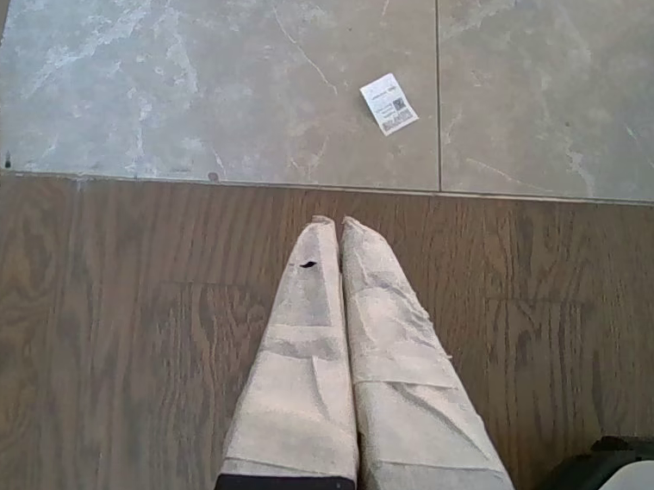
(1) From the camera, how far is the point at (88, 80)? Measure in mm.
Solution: ~735 mm.
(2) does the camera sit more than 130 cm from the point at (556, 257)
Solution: No.
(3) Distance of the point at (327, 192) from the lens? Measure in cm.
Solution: ~70.9 cm.
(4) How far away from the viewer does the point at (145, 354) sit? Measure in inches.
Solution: ~24.8 in.
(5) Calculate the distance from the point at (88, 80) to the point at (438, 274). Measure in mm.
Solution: ~522 mm.
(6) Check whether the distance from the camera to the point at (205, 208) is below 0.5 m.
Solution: No.
